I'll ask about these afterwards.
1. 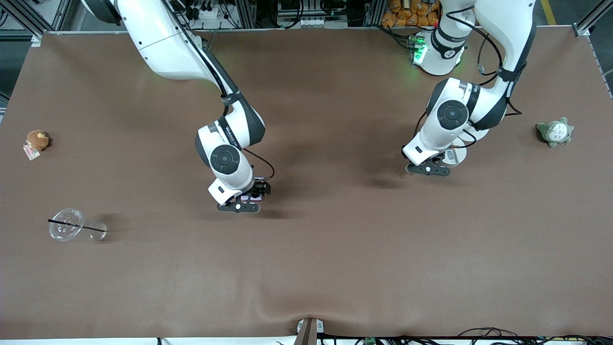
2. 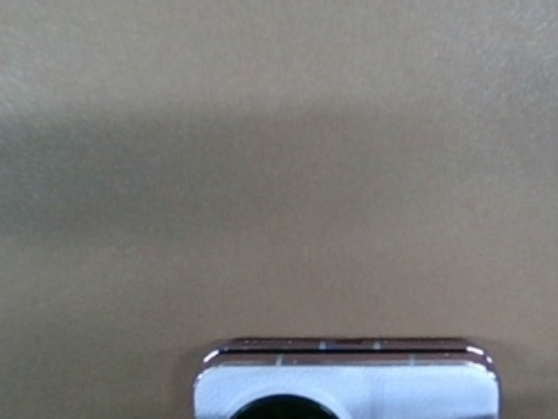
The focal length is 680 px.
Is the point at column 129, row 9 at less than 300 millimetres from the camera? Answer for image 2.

yes

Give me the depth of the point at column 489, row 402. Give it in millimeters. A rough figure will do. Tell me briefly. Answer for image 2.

Maybe 151 millimetres.

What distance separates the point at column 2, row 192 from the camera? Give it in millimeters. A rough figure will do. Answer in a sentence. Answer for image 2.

I'd estimate 172 millimetres.

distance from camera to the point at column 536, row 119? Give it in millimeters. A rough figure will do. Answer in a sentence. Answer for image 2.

I'd estimate 154 millimetres.

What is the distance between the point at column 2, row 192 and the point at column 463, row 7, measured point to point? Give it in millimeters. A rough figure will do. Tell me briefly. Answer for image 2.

About 117 millimetres apart.

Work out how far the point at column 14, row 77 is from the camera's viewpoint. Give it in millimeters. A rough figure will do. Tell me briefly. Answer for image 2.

Somewhere near 167 millimetres.

